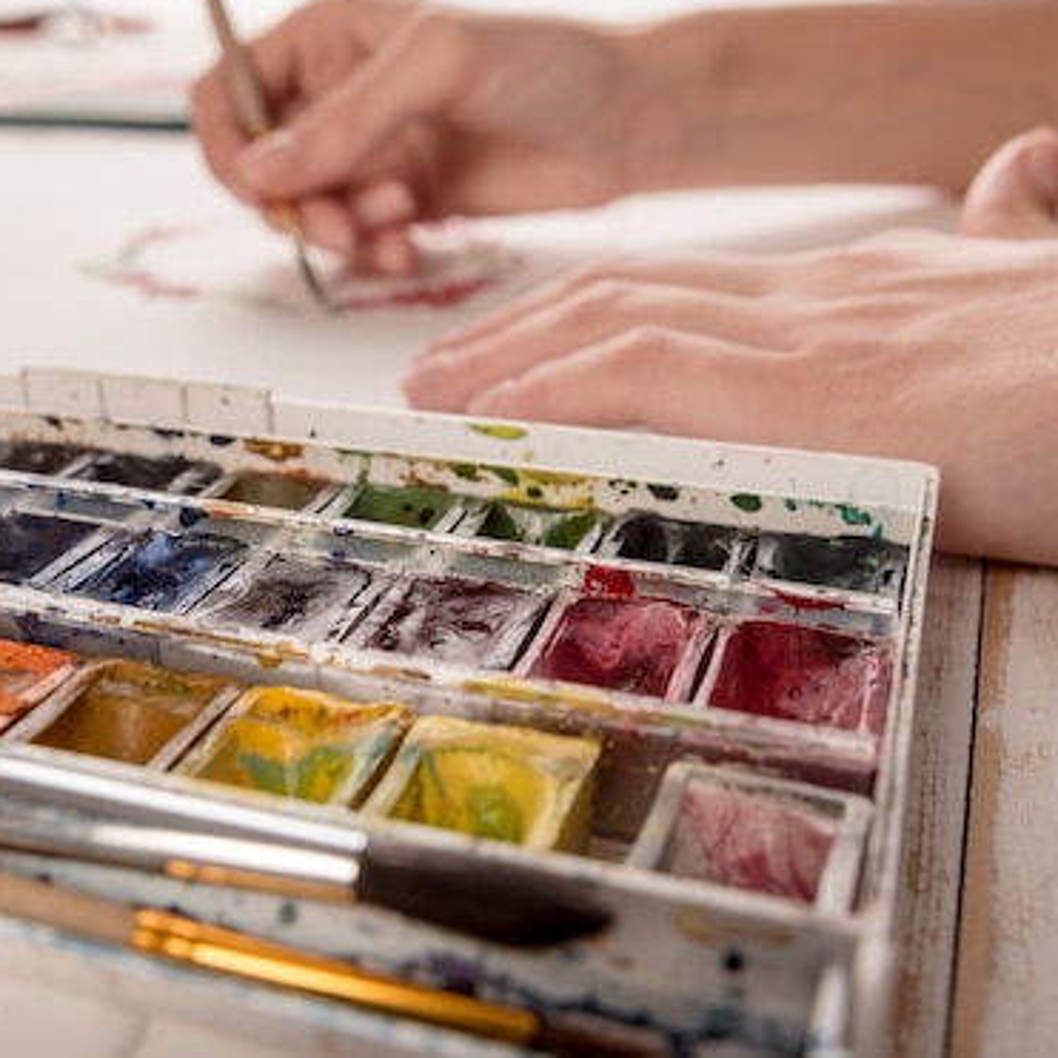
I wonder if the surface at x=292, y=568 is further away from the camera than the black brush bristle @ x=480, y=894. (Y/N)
Y
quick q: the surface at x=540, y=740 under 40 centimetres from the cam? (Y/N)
Y
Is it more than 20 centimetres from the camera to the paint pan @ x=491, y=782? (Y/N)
Y
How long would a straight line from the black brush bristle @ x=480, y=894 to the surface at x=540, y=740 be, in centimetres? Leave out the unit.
2.7
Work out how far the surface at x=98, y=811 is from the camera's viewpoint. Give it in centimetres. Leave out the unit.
25.3
